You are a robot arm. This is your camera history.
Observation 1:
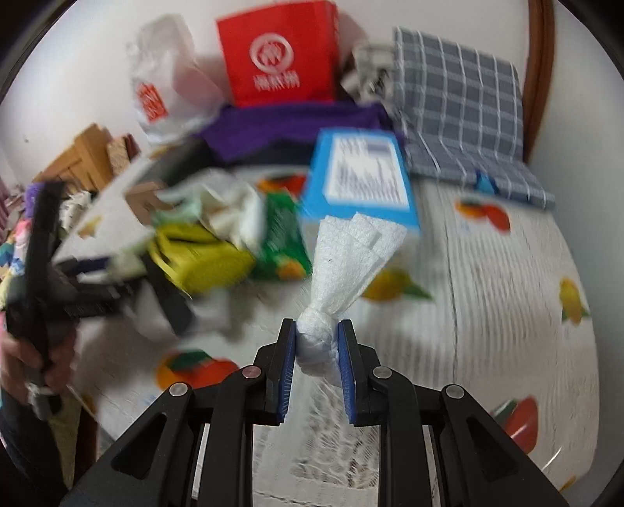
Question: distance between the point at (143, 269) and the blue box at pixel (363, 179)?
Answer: 21.3 centimeters

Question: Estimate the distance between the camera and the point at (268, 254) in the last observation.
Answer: 21.1 centimeters

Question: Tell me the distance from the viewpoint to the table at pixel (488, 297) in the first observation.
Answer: 17.7 centimeters

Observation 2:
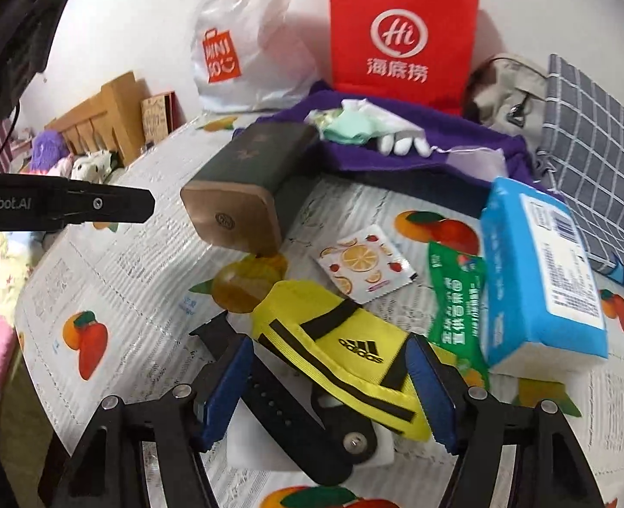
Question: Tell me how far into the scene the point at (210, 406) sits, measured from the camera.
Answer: 6.6 centimeters

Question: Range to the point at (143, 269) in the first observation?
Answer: 18.1 centimeters

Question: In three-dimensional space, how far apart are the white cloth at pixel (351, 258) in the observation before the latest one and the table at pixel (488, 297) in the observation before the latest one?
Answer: 15.2 centimeters

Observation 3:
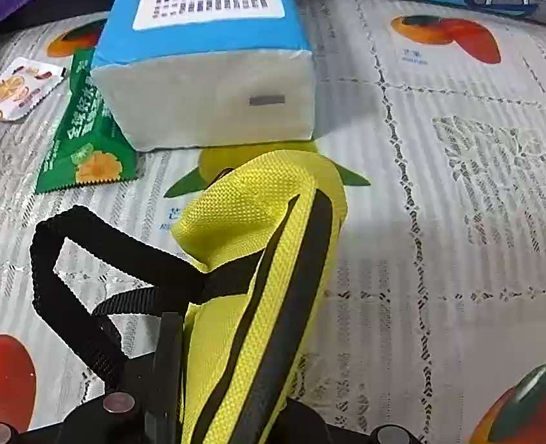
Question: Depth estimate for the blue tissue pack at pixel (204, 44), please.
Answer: 13.8 centimeters

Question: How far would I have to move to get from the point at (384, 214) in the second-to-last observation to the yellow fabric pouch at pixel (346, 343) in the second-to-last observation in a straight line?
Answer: 14.4 centimeters

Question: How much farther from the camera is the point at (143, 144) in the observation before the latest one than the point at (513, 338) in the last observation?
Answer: 62.2 centimeters

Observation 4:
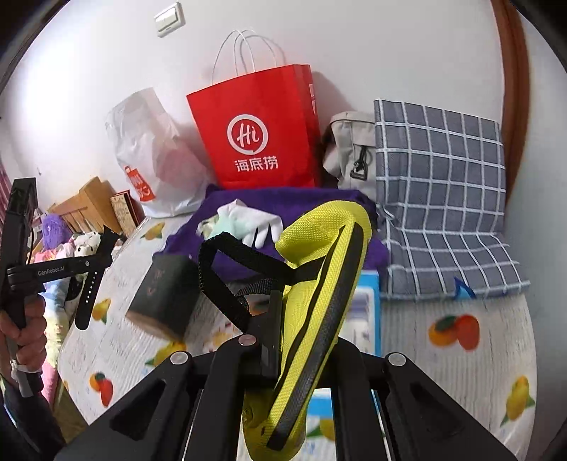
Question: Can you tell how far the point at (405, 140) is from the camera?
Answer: 26.7 centimeters

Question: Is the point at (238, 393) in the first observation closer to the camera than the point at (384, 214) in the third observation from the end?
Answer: yes

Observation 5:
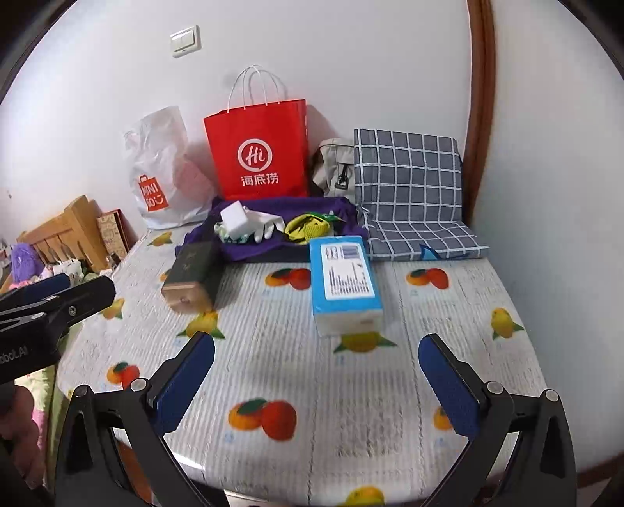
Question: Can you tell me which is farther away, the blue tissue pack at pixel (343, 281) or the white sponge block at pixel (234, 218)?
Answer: the white sponge block

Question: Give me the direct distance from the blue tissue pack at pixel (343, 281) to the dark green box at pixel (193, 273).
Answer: 23.5 centimeters

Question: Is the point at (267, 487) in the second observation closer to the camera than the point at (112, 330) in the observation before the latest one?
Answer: yes

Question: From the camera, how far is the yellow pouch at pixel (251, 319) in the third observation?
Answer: 7.2 centimeters

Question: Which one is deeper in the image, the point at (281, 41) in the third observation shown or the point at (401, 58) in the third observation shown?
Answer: the point at (401, 58) in the third observation shown

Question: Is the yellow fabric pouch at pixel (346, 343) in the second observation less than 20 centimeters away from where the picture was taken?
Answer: yes

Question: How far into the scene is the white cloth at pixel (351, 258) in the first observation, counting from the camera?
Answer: 12.1 centimeters

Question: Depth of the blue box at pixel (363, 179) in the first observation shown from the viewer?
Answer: 18.7 centimeters

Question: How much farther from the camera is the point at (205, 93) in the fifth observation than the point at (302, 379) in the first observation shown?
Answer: 34.0 centimeters

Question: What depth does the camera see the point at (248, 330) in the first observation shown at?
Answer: 17.6 centimeters

